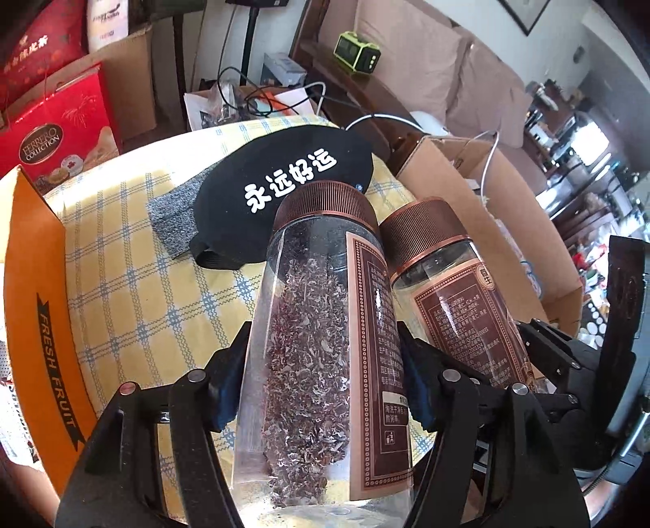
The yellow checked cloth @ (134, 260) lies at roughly 0.16 meters from the camera.
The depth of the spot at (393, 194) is 0.27 meters.
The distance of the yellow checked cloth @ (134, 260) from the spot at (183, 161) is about 0.12 meters.
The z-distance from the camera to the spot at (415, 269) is 0.13 meters.
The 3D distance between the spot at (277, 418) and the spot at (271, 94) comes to 0.71 meters.
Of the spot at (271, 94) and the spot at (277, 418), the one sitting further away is the spot at (271, 94).
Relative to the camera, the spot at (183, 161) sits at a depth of 0.22 meters.
